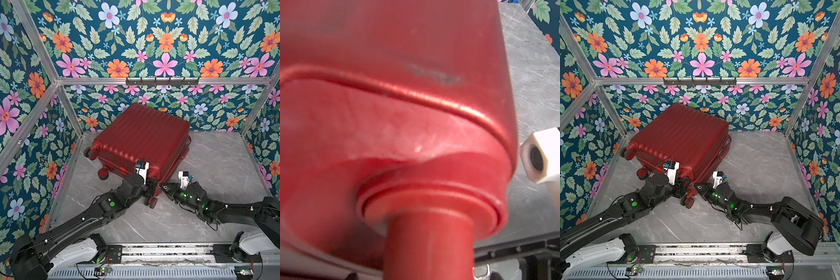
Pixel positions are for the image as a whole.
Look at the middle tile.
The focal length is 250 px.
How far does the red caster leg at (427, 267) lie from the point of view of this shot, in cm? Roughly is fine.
6cm

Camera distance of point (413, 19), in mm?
69mm

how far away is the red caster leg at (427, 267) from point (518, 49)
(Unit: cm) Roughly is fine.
65cm

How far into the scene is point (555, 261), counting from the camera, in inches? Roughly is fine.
5in

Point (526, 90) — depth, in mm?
540mm

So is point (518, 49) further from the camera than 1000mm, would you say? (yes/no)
No

